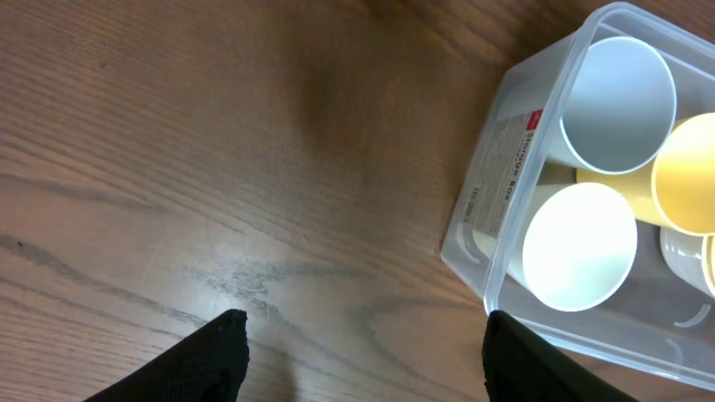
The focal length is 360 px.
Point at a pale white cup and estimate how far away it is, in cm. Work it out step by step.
Position in the image: (574, 250)
Endpoints: (554, 308), (598, 184)
Span in the image = √((598 − 554)² + (308 − 184)²) = 132 px
Physical span ≈ 7.7 cm
Distance from the camera = focal length × physical span ÷ span in the image = 360 × 7.7 ÷ 132 = 21.0 cm
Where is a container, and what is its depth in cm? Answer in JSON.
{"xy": [646, 331], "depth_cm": 33.3}
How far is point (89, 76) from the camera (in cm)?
23.2
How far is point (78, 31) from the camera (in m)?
0.228
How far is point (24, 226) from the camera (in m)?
0.235
